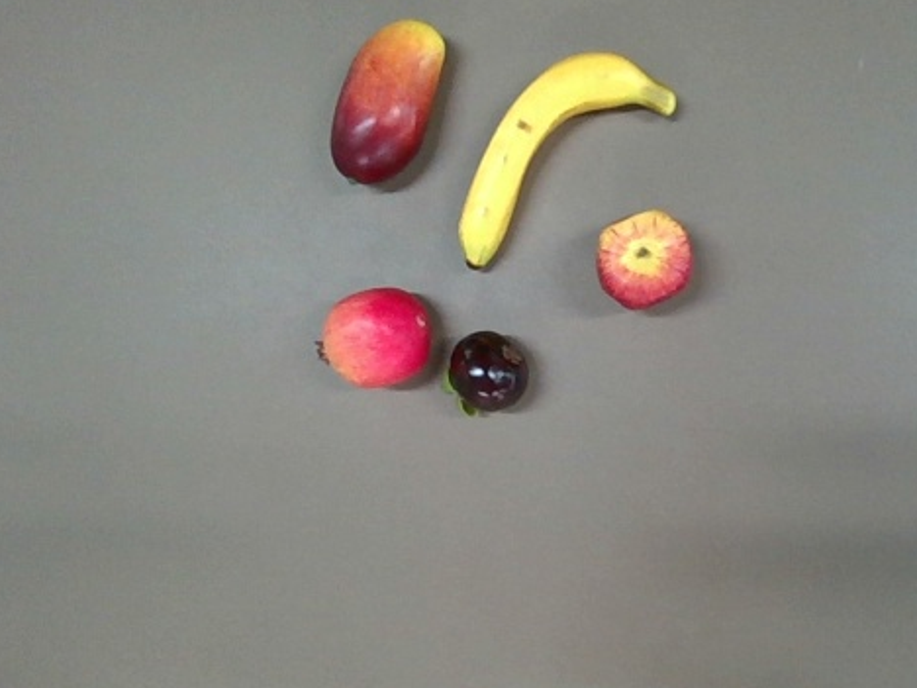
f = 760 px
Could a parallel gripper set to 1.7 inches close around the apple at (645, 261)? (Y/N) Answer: N
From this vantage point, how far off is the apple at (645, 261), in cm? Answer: Roughly 51.6 centimeters.
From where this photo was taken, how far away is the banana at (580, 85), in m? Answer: The banana at (580, 85) sits about 0.537 meters away.
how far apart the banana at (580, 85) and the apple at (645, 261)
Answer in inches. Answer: It comes to 5.5 inches.
